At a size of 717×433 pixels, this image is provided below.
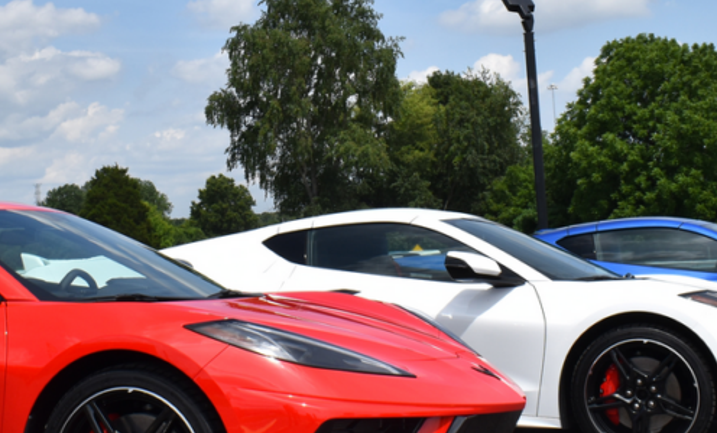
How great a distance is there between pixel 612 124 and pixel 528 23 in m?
36.0

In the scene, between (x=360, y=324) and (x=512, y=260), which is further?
(x=512, y=260)

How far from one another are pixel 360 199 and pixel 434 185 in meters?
18.7

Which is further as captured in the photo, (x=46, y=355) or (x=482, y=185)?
(x=482, y=185)

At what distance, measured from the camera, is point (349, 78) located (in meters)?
45.7

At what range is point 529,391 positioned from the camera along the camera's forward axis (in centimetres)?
574

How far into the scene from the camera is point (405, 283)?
6.17 metres

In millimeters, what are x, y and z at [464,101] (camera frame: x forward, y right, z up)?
(67301, 6478, 7114)

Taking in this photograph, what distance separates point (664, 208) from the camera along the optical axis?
47.0m

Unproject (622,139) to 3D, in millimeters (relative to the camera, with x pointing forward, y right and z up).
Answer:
(48279, 11288, 3405)

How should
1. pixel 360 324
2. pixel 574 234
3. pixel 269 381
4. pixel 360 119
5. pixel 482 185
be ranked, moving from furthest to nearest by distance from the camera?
pixel 482 185 > pixel 360 119 > pixel 574 234 > pixel 360 324 > pixel 269 381

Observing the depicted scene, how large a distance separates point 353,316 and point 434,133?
62.3 metres

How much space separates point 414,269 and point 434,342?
2023 mm

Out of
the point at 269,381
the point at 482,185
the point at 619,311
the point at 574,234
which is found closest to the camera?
the point at 269,381

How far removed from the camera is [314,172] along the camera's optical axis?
150 feet

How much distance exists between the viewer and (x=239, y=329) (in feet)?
11.6

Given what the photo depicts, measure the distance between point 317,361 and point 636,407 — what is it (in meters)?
2.63

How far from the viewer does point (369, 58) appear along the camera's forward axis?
4578 cm

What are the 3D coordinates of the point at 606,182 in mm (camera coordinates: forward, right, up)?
(48418, 10619, 1534)

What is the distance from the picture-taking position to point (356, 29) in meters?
46.0

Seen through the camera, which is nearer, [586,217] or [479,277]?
[479,277]

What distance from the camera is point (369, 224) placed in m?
6.48

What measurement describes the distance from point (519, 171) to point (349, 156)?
17.2 meters
